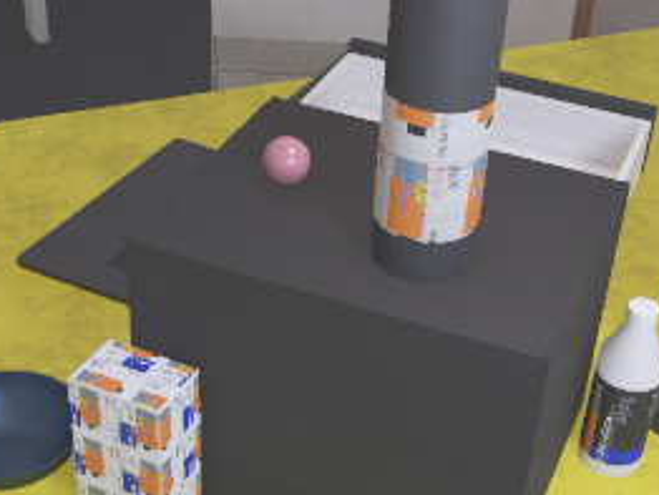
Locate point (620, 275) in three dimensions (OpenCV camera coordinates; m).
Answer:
(0.357, 0.034, 1.565)

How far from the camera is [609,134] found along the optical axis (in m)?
1.383

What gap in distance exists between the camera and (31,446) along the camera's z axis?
4.114 feet

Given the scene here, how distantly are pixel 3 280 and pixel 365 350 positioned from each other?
611 mm

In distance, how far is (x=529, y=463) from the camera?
1035mm

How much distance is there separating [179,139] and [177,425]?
28.71 inches

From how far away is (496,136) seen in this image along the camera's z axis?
143.9cm

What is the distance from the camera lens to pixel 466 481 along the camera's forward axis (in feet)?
3.502

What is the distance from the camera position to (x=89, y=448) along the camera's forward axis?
1.136m

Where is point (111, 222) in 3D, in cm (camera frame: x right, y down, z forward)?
(-26.7, -3.0, 158.6)

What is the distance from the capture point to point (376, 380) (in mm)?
1051

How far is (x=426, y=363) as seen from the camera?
40.19 inches

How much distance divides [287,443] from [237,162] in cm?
26.8

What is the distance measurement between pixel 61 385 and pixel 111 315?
0.190m
